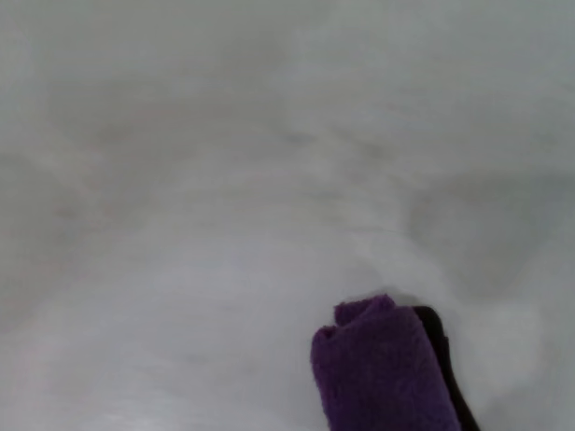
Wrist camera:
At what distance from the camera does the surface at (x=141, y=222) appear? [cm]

Roughly 20.4 centimetres from the viewpoint.

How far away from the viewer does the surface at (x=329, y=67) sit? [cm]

22.1 centimetres, roughly.

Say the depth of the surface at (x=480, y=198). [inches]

The camera is 8.5 inches from the surface at (x=480, y=198).

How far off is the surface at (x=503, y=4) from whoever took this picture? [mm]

233 millimetres from the camera.

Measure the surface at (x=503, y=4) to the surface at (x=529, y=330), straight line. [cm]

I get 13.2 centimetres.

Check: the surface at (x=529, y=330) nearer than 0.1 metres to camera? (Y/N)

N.

